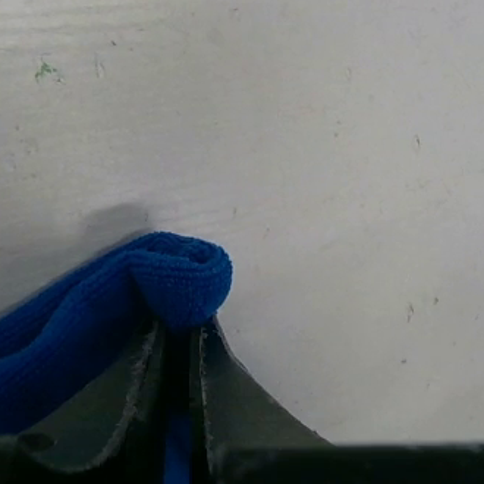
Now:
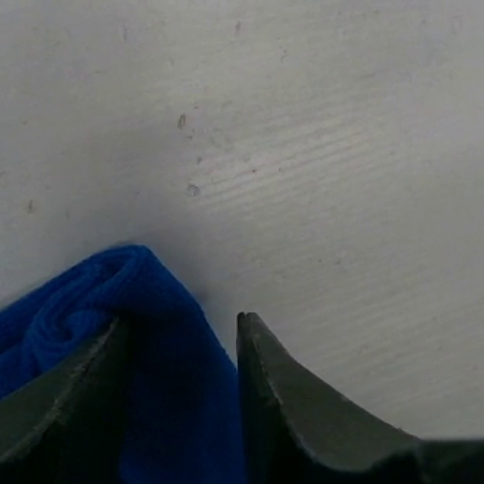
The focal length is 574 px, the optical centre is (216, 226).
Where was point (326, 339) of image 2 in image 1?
hidden
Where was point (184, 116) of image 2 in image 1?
hidden
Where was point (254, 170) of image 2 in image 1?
[238, 329]
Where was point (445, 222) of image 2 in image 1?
[371, 359]
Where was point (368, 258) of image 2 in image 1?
[318, 396]
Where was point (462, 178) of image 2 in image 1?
[384, 323]
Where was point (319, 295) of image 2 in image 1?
hidden
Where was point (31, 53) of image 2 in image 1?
[66, 235]
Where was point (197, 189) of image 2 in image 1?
hidden
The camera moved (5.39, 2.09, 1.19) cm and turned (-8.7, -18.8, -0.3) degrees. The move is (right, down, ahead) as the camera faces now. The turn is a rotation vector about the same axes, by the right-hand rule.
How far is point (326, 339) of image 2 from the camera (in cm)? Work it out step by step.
In image 1: hidden, so can't triangulate
Depth ≈ 18.2 cm
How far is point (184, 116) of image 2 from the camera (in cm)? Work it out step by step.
In image 1: hidden, so can't triangulate
Depth ≈ 14.7 cm
